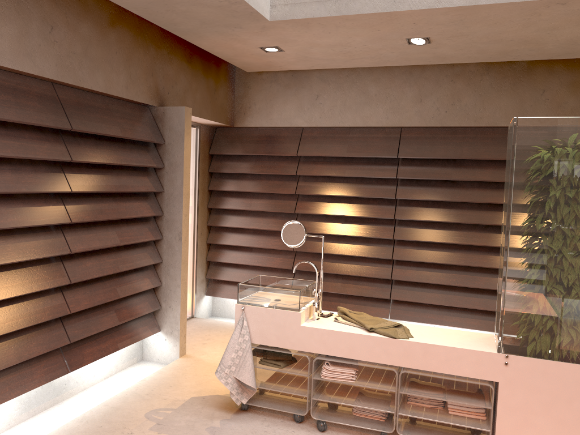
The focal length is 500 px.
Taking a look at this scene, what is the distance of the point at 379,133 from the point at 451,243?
4.03 ft

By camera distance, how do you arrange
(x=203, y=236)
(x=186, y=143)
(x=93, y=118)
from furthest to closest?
(x=203, y=236), (x=186, y=143), (x=93, y=118)

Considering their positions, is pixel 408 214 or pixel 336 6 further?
pixel 408 214

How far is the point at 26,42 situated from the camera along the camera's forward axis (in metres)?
2.80

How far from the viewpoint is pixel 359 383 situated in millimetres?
2861

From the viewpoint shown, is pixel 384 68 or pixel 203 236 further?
pixel 203 236

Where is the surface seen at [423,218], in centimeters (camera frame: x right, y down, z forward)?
(122, 1, 458)

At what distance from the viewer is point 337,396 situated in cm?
296

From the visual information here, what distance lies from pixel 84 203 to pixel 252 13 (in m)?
1.63

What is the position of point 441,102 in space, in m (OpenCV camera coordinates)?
(1.37, -1.04, 4.54)

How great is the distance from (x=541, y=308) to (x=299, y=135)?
10.1 ft

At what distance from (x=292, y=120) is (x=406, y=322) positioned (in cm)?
228

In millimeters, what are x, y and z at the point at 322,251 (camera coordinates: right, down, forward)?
(208, 219, 3203)

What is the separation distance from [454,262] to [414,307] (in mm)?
574

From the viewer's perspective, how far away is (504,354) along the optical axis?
101 inches

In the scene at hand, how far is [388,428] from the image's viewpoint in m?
2.84

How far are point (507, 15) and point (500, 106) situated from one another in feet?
4.81

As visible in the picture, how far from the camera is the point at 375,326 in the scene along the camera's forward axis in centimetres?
289

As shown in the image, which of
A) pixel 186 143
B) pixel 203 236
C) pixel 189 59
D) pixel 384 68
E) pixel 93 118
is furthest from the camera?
pixel 203 236

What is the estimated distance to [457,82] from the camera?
4.48 metres

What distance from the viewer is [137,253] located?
3.81m

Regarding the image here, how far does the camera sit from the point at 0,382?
274 centimetres

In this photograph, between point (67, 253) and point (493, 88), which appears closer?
point (67, 253)
